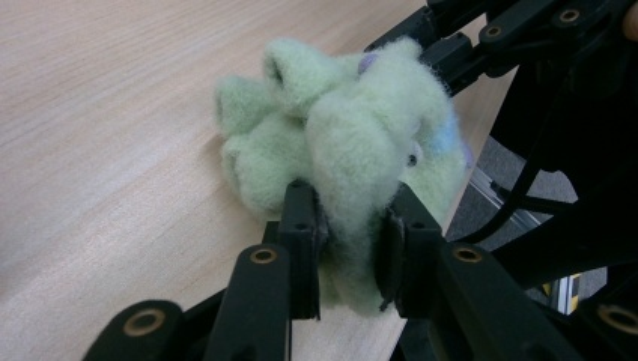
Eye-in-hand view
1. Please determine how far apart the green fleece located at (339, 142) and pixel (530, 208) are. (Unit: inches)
50.9 inches
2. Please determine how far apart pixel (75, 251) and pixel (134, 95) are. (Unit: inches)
2.3 inches
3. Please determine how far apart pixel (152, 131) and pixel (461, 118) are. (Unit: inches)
6.7 inches
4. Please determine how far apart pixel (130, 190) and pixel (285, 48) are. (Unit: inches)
2.7 inches
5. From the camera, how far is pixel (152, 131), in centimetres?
11.8 centimetres
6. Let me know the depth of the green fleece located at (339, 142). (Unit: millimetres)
76 millimetres
